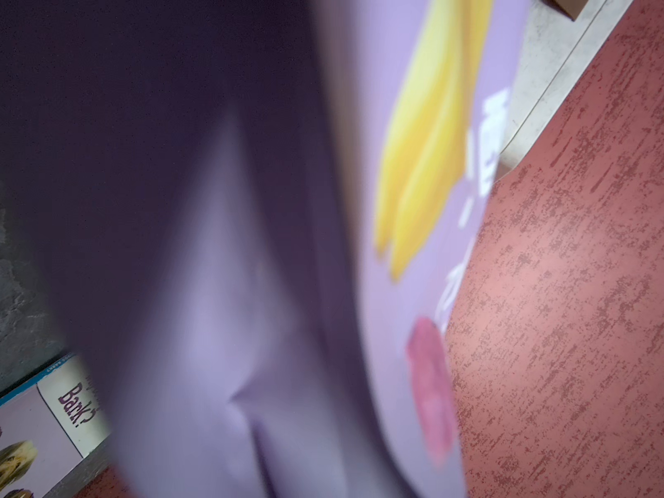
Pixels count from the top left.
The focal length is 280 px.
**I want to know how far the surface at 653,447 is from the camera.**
53.3 cm

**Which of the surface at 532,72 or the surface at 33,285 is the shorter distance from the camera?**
The surface at 33,285

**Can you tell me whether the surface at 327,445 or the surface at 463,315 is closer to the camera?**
The surface at 327,445

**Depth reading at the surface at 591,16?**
24.0 cm

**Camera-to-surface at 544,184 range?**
52.0 cm

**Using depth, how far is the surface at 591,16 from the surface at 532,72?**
6.4 cm

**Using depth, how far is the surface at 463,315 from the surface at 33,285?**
62.1 cm

